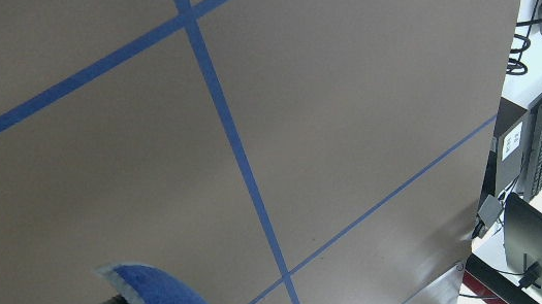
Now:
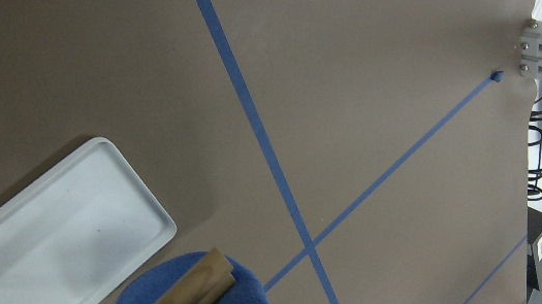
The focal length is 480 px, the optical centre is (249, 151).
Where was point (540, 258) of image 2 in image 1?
[503, 157]
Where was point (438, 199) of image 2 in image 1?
[391, 17]
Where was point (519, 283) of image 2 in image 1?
[475, 177]
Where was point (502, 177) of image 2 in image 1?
[481, 19]
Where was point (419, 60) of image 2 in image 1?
out of view
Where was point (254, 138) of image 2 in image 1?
out of view
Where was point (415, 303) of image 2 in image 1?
[343, 163]
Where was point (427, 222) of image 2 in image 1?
[373, 48]
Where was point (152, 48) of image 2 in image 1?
out of view
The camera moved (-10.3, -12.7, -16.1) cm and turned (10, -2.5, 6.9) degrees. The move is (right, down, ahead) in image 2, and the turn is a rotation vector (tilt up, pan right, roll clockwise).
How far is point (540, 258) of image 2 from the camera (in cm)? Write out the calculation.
Match in image 1: (503, 157)
Lens distortion: small
Corrected for the turn = (503, 157) rotated by (-10, 2.5, -6.9) degrees = (538, 210)
Parallax in y = 210 - 258 = -48 px
Pixels from centre = 210 - 151 = 59 px
Depth = (focal length * move down - pixels from centre * move ahead) / parallax = (480 * (-12.7) - 59 * (-16.1)) / (-48) = (-6096 - (-949.9)) / (-48) = -5146.1 / (-48) = 107.2 cm
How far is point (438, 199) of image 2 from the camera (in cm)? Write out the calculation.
Match in image 1: (391, 17)
Lens distortion: small
Corrected for the turn = (391, 17) rotated by (-10, 2.5, -6.9) degrees = (397, 86)
Parallax in y = 86 - 199 = -113 px
Pixels from centre = 86 - 151 = -65 px
Depth = (focal length * move down - pixels from centre * move ahead) / parallax = (480 * (-12.7) - (-65) * (-16.1)) / (-113) = (-6096 - 1046.5) / (-113) = -7142.5 / (-113) = 63.2 cm
